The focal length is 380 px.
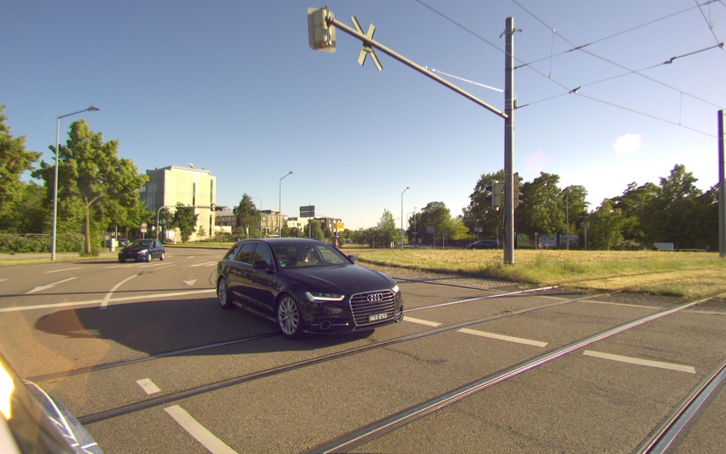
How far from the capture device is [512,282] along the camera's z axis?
1187 cm

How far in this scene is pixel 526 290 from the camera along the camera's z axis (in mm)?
10965

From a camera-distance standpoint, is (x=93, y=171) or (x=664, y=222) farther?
(x=664, y=222)

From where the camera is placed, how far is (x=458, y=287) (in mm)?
11428

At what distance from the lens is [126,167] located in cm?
3079

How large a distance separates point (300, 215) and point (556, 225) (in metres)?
61.2

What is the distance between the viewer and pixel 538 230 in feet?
255

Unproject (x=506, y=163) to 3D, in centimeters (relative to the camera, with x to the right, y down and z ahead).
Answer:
(506, -205, 1282)

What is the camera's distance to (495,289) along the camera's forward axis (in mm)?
11091

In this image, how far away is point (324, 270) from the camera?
677 centimetres

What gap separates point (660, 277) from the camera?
1457cm

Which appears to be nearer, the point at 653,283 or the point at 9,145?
the point at 653,283

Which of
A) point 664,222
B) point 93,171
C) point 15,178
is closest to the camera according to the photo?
point 15,178

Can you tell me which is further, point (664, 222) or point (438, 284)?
point (664, 222)

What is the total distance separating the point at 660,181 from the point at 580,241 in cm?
2318

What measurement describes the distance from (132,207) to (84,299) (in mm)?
25730

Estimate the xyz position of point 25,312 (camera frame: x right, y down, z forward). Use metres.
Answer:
(-7.38, 1.87, 8.39)

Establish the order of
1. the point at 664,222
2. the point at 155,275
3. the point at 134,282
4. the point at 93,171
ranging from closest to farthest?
the point at 134,282 < the point at 155,275 < the point at 93,171 < the point at 664,222

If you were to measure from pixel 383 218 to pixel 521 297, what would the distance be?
64.3 metres

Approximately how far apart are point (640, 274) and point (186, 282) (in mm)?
17778

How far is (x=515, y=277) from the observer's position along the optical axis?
1195 centimetres

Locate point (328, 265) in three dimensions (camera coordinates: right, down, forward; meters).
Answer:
(-0.57, 0.76, 7.37)

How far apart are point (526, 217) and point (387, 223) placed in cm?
2916
